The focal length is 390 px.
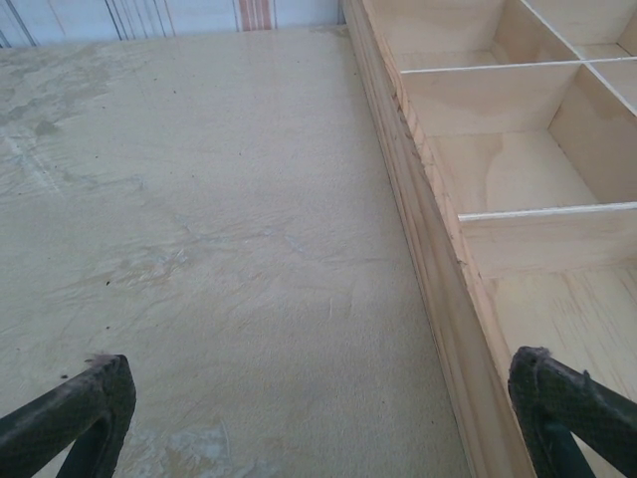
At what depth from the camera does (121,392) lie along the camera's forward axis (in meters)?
0.09

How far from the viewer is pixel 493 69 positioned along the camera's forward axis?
0.22m

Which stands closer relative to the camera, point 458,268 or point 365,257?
point 458,268

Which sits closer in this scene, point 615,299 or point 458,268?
point 458,268

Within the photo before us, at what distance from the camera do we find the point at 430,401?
15.5 centimetres

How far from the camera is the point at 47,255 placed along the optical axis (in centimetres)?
20.0

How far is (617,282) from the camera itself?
0.18 m

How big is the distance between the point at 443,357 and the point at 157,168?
196 mm

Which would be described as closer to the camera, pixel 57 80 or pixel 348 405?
pixel 348 405

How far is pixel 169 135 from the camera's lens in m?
0.26

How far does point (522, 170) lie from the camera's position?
232mm

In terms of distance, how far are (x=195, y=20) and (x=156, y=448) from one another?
367mm

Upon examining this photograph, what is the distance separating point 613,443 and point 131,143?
278 mm

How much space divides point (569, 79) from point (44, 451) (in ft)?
0.93

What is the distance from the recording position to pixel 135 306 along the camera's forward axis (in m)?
0.18

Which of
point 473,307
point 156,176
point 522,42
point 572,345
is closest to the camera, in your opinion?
point 473,307

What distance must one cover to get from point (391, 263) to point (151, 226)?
0.13m

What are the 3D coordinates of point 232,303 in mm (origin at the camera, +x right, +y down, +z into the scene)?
(-38, 31, 182)

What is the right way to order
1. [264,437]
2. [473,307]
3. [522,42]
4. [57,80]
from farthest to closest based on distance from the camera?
[57,80], [522,42], [264,437], [473,307]

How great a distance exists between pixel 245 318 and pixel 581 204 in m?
0.19

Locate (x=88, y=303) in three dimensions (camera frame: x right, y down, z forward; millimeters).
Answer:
(-107, 32, 182)

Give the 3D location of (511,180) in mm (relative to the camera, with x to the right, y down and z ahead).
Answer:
(116, -33, 228)

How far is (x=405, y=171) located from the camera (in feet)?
0.63
